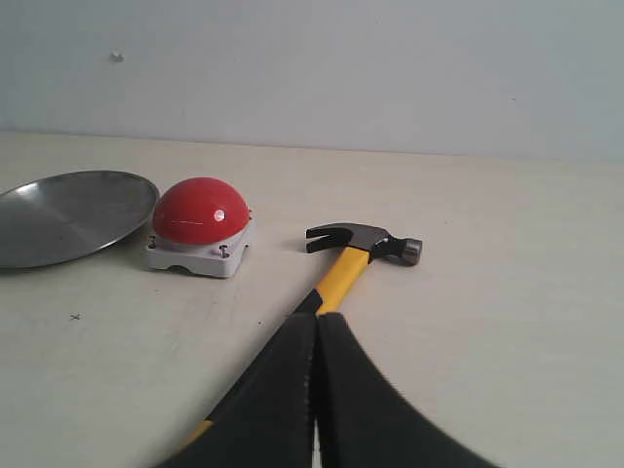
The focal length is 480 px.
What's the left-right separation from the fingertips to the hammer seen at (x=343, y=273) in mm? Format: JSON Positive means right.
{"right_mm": 29}

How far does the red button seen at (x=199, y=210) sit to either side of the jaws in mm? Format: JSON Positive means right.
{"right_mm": -98}

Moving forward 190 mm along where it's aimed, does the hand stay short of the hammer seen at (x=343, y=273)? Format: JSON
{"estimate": true}

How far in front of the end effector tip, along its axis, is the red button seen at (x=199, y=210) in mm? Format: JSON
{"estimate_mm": 307}

